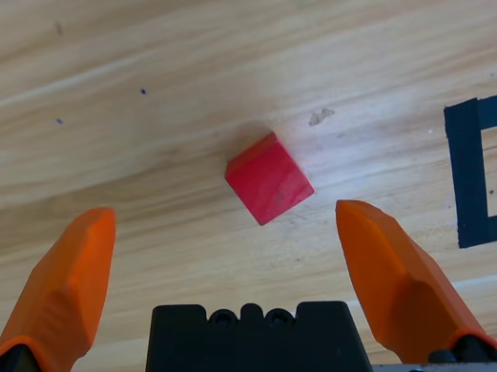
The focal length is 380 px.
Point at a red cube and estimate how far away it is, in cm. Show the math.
Position in the image: (269, 179)
Endpoints: (240, 199), (294, 161)
Span in the image = √((294 - 240)² + (199 - 161)²) = 66 px
Actual span ≈ 4.0 cm
Distance = focal length × actual span / span in the image = 380 × 4.0 / 66 = 23.0 cm
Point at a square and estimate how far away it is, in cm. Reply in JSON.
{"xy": [471, 175], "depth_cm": 25.2}
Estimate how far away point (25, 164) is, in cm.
28.6
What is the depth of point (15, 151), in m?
0.284
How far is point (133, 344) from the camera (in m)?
0.326
